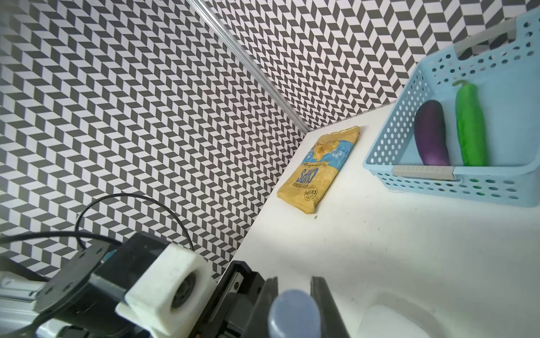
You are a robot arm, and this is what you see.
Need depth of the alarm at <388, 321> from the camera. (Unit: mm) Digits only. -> 222
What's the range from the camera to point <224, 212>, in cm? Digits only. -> 69.7
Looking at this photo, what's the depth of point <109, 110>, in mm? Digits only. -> 522
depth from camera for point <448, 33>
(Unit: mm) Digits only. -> 376
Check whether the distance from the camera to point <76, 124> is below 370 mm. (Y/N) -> N
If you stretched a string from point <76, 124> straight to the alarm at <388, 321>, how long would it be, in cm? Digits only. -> 76.5
